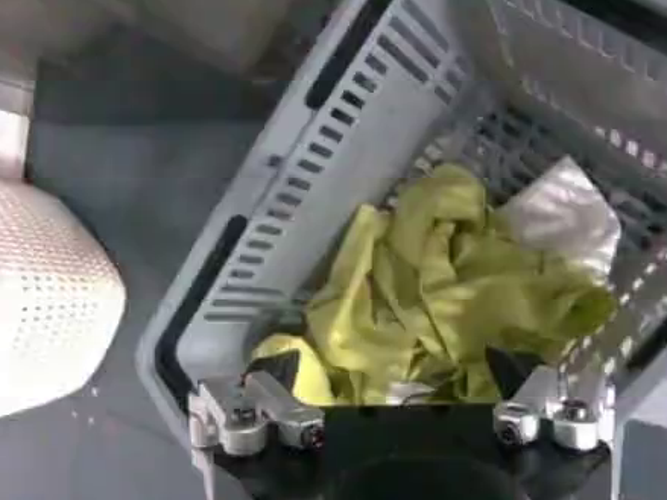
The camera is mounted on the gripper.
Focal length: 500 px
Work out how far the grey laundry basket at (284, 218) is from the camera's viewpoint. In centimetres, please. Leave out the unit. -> 33.9
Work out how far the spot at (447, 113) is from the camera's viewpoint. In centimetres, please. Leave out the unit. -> 37.3
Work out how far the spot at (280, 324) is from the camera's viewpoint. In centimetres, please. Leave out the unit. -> 41.0
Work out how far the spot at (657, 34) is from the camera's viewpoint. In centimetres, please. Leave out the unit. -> 20.6
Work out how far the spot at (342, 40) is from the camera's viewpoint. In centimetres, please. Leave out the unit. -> 28.2
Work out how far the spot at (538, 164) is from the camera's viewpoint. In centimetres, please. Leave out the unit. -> 35.9
